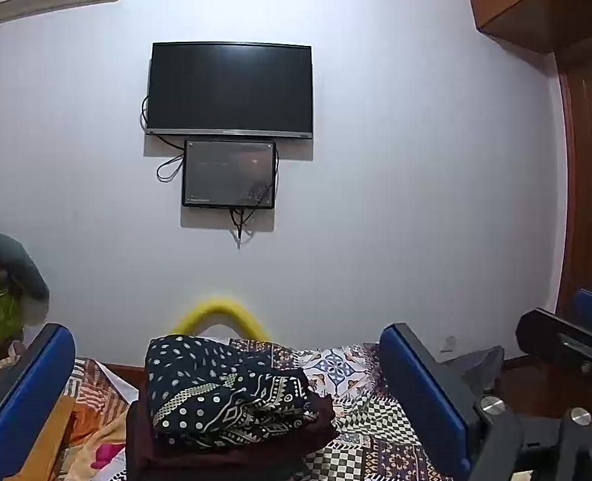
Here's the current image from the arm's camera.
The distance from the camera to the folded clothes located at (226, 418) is 0.40 meters.
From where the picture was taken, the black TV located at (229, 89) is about 1.47 meters away.
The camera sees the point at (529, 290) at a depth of 1.98 meters.
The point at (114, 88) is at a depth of 1.43 meters.
